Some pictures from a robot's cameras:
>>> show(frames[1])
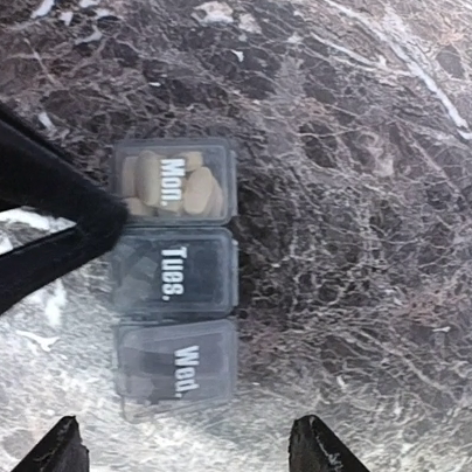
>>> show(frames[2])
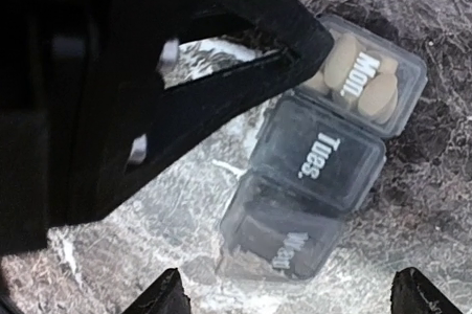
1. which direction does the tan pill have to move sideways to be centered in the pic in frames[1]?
Right
